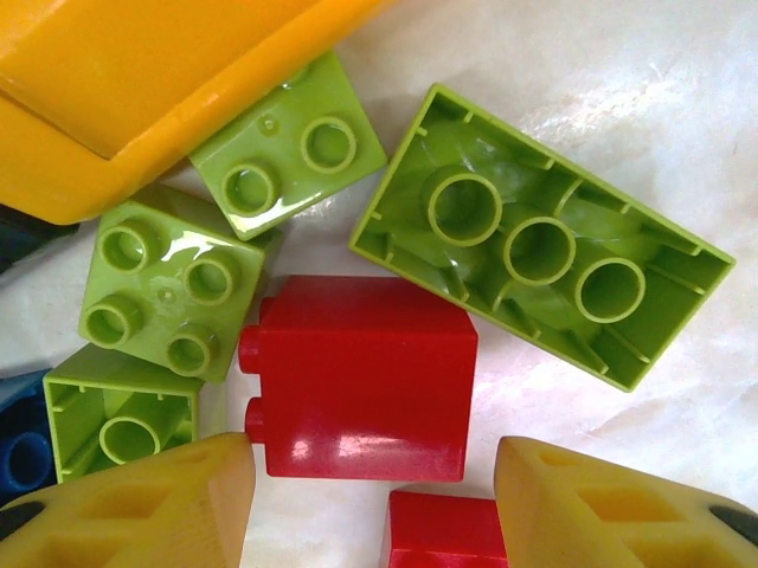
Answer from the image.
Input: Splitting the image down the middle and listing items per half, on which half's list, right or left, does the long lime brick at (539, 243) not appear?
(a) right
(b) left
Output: b
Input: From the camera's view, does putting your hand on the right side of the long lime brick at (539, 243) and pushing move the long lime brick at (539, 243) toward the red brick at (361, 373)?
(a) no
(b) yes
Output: b
